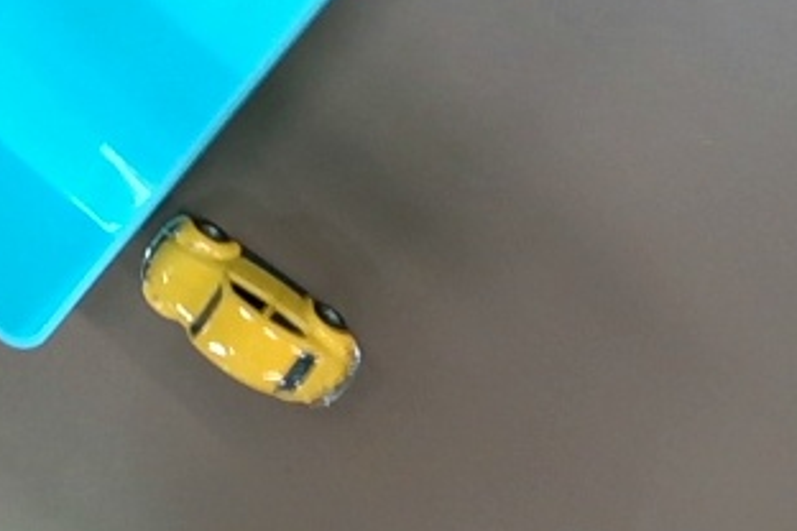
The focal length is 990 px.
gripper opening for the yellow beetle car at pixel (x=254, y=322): 4.8 cm
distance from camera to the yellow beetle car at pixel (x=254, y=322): 44.1 cm
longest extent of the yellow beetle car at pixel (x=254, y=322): 11.3 cm
